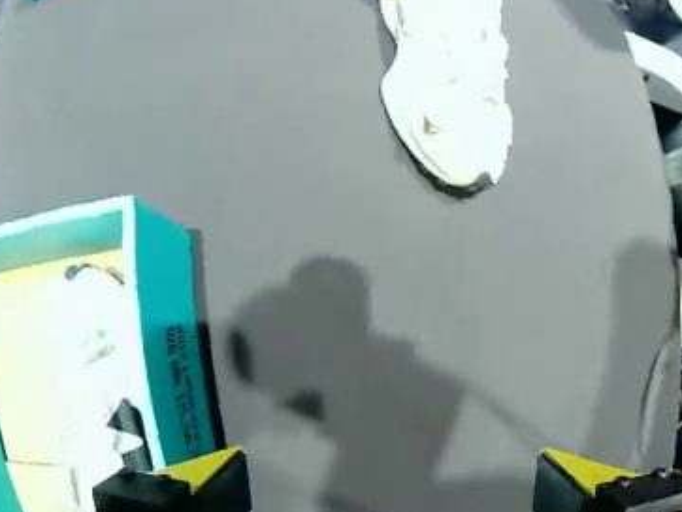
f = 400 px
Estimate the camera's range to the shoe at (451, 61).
Roughly 31.3 cm.
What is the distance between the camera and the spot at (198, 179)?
Roughly 36.1 cm.
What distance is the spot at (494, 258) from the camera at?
Roughly 38.7 cm.
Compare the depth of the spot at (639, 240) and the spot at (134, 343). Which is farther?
The spot at (639, 240).
